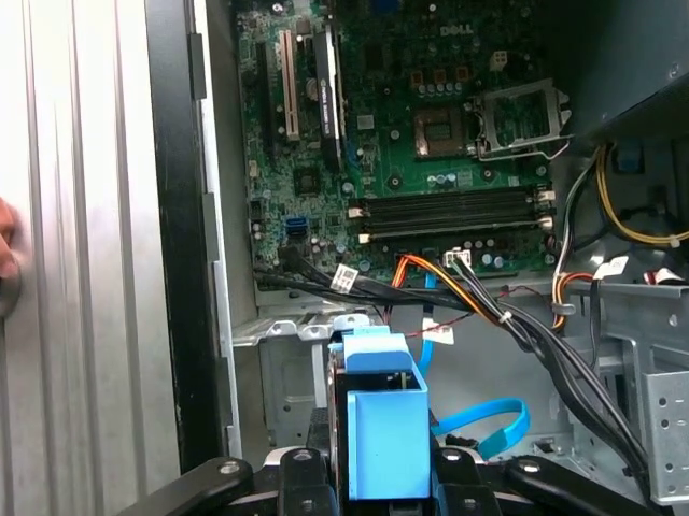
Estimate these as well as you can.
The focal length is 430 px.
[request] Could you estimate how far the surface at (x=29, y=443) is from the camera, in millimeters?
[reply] Roughly 372 mm.
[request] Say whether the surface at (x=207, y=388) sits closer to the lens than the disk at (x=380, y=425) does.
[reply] No.
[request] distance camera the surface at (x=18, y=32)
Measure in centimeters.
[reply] Roughly 38.3 cm.
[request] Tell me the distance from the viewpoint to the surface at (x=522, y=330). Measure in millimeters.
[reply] Roughly 286 mm.
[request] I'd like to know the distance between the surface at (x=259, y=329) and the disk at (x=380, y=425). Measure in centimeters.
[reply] Roughly 12.4 cm.
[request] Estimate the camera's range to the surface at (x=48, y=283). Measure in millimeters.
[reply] Roughly 376 mm.
